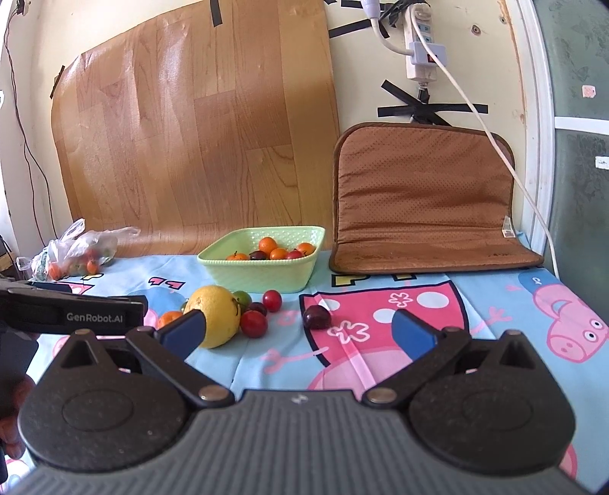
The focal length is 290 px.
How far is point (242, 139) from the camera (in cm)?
50.3
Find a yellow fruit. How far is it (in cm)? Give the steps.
Position in the image: (219, 305)
Edge pixels: (201, 287), (226, 341)
Apparent span = sqrt((226 - 201)^2 + (341 - 287)^2) = 60 px
True span: about 6.0 cm
Distance = focal length * true span / apparent span = 290 * 6.0 / 60 = 29.0 cm
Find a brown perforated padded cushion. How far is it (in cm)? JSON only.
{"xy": [423, 196], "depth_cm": 49.2}
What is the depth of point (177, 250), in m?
0.596
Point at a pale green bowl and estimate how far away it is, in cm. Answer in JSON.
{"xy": [284, 275], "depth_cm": 36.3}
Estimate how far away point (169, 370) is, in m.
0.062
